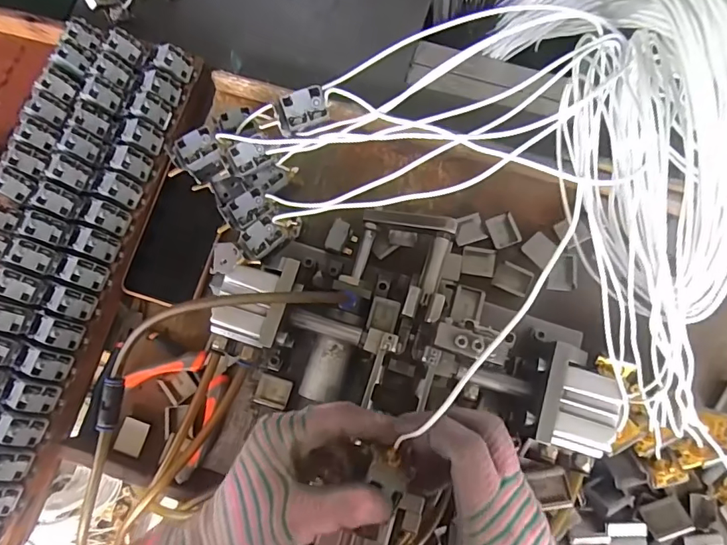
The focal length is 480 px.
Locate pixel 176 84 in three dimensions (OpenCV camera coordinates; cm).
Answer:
(-18.7, -18.8, 47.8)

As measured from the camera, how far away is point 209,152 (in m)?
0.368

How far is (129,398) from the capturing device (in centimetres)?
45.2

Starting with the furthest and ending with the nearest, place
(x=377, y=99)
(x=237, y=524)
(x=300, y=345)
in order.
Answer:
(x=377, y=99)
(x=300, y=345)
(x=237, y=524)

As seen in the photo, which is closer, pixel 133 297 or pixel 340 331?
pixel 340 331

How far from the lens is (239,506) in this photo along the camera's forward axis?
0.899 feet

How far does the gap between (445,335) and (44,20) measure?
0.554 metres

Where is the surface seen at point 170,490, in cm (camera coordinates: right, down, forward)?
(-16.8, 19.0, 41.5)

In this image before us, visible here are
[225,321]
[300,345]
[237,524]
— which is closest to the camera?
[237,524]

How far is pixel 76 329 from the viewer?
0.421m

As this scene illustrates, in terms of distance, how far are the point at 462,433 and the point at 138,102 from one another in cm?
42.1

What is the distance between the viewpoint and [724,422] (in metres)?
0.389

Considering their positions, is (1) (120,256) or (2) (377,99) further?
(2) (377,99)

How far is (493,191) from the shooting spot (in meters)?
0.476

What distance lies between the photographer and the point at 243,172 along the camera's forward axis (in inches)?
14.87

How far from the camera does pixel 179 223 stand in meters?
0.560

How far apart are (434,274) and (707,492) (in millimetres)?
289

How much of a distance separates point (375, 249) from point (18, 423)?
0.340m

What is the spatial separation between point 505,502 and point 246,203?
0.884ft

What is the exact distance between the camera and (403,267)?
454mm

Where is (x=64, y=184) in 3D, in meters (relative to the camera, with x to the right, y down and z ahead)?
(-0.276, -0.081, 0.437)

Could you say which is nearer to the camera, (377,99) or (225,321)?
(225,321)

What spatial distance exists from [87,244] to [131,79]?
0.177 metres
